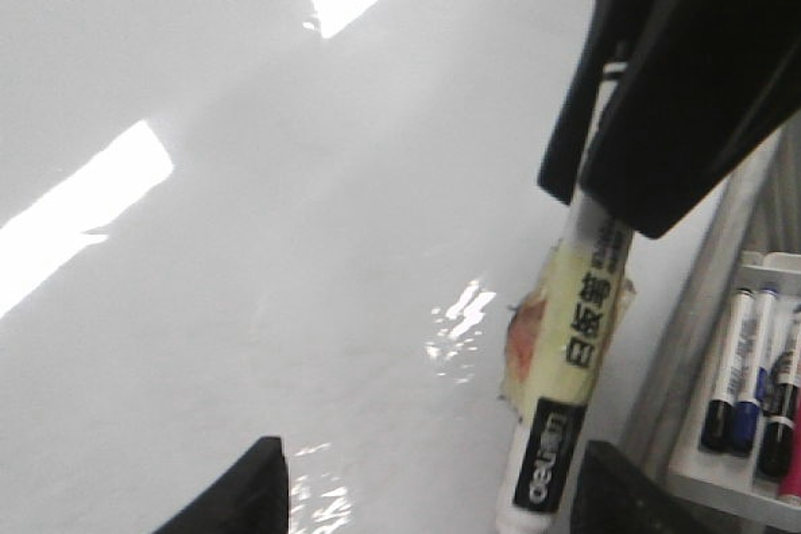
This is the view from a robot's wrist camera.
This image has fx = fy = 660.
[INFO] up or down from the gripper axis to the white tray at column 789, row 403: down
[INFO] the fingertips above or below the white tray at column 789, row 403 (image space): below
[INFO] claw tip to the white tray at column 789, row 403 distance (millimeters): 382
